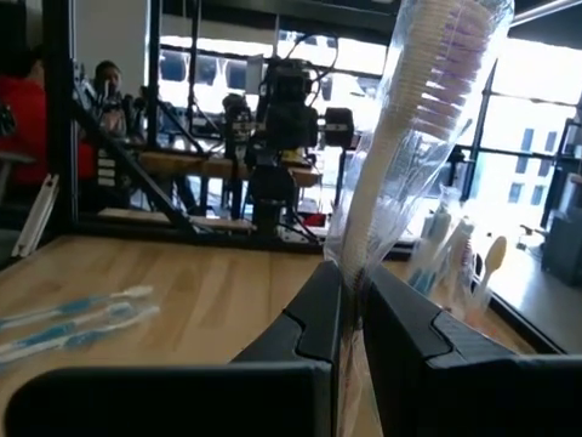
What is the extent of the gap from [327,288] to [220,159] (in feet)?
5.602

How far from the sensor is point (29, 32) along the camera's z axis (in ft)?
10.638

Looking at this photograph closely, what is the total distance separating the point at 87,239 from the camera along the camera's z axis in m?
0.709

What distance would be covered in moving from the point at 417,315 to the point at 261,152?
2.147ft

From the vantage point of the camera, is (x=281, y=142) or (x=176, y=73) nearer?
(x=281, y=142)

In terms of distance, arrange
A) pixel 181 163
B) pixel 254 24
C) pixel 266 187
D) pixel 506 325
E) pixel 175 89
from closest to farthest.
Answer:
pixel 506 325 < pixel 266 187 < pixel 181 163 < pixel 175 89 < pixel 254 24

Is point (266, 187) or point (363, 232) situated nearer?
point (363, 232)

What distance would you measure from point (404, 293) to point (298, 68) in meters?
0.556

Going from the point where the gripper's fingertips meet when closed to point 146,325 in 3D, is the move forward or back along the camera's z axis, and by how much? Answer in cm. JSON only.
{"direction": "forward", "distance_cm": 36.4}

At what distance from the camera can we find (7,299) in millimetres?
497

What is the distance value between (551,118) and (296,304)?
4.683 metres

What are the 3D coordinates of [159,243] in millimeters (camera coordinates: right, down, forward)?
(-236, 45, 733)

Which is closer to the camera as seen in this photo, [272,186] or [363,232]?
[363,232]

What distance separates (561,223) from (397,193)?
3.727 metres

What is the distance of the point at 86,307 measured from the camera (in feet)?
1.606

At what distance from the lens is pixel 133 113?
6.596 ft

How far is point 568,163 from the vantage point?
351.1 cm

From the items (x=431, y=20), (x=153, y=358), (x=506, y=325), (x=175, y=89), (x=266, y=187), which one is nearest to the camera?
(x=431, y=20)

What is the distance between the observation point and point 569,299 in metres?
2.656

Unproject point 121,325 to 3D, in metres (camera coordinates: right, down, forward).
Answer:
(-0.190, 0.121, 0.461)

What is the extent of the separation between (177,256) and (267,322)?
0.805ft

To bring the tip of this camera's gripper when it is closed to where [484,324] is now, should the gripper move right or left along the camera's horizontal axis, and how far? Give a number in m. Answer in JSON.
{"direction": "right", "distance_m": 0.260}

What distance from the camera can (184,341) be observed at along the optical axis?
44.7 cm

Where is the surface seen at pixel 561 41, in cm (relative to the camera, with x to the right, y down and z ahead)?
(277.8, -181.0, 380.3)

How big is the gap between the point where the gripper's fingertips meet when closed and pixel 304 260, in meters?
0.615

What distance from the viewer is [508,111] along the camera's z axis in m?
4.034

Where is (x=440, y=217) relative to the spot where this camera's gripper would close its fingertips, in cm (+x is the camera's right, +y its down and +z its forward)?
(12.9, -1.8, 27.0)
